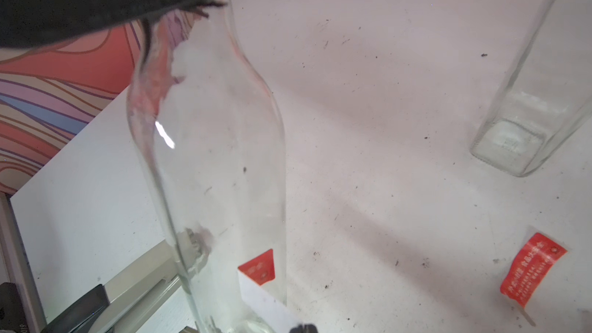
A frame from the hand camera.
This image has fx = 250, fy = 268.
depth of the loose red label 19.1 cm.
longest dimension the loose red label 5.5 cm.
